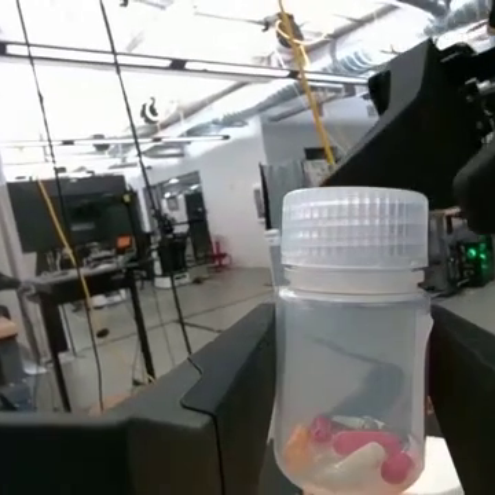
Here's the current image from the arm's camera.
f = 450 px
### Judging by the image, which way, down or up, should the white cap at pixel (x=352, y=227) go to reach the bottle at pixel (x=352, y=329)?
down

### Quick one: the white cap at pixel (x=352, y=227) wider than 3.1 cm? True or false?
False

